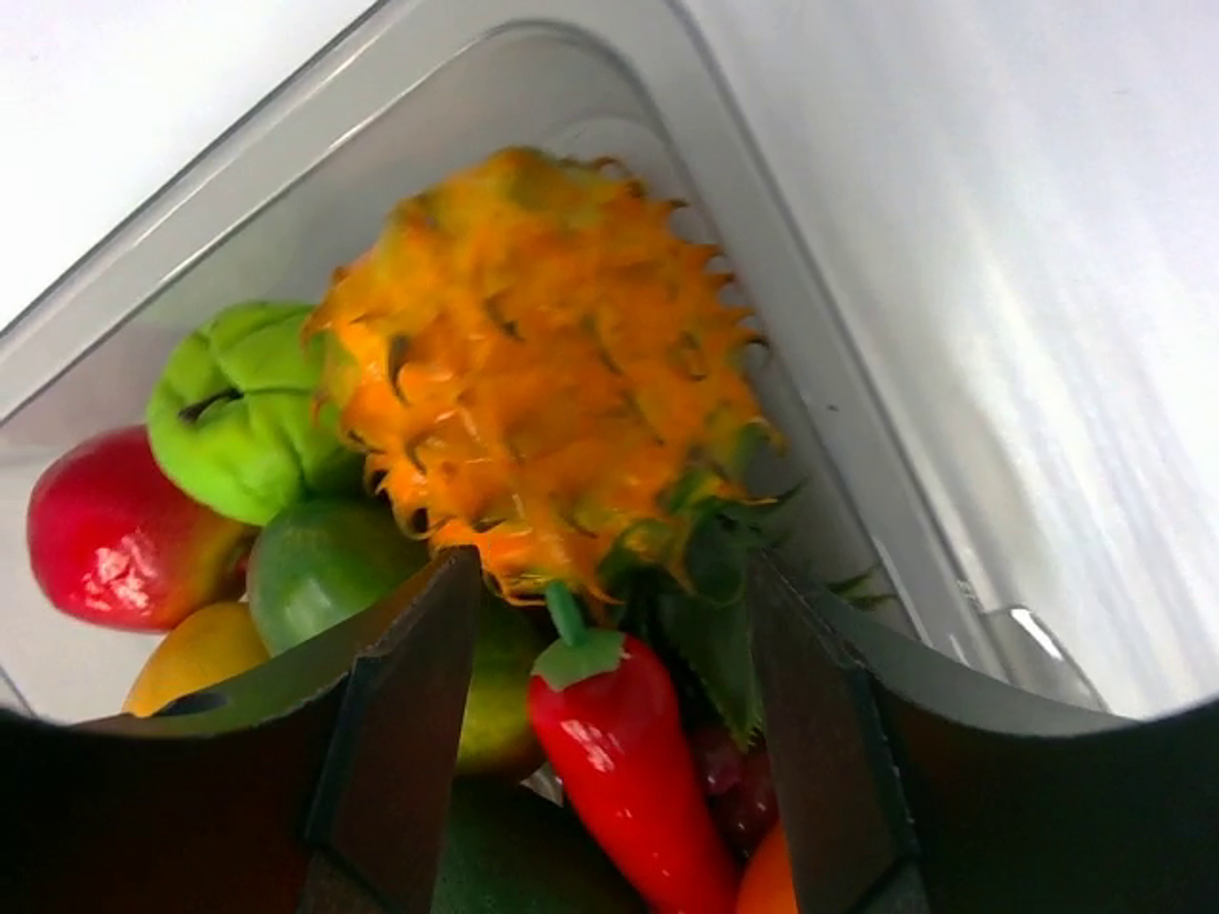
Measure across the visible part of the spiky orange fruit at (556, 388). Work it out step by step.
Real size ≈ 9.5 cm
Opposite edges: (438, 186), (660, 565)
Size in the image = √((660 − 438)² + (565 − 186)²) = 439 px
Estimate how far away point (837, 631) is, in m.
0.098
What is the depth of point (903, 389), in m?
0.227
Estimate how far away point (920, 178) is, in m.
0.208
